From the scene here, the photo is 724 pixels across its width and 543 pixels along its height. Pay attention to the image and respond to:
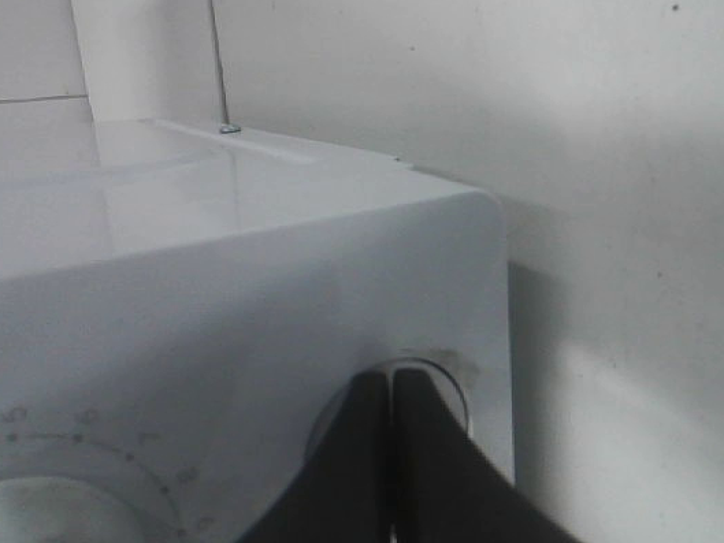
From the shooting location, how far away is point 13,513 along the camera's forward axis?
0.09 m

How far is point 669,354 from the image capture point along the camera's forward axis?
111 millimetres

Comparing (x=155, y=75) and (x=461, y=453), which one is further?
(x=155, y=75)

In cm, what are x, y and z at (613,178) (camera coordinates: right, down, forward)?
(4.3, -1.6, 11.7)

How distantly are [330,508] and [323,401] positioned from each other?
36 mm

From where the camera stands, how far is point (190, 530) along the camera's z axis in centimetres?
10.8

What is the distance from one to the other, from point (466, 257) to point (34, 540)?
76mm

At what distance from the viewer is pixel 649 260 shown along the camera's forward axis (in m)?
0.11

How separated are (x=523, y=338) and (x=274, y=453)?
0.06 meters

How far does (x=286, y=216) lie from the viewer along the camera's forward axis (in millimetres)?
112

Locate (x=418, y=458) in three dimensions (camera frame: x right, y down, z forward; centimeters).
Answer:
(0.7, 2.4, 8.8)

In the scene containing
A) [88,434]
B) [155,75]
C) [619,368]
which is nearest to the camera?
[88,434]

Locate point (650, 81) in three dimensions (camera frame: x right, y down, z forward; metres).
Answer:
(0.046, -0.030, 0.107)

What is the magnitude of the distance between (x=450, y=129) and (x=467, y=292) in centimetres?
5.2

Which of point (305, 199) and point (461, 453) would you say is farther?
point (305, 199)

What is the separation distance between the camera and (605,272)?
121 millimetres

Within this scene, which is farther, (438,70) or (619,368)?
(438,70)

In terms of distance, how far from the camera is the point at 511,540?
6.9 cm

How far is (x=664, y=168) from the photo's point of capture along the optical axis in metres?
0.11

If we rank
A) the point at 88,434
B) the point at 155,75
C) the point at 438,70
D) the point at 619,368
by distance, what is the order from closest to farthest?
the point at 88,434, the point at 619,368, the point at 438,70, the point at 155,75

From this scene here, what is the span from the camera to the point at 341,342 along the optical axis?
0.11m

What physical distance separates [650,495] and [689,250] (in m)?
0.04

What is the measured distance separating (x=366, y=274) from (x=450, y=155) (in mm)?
60
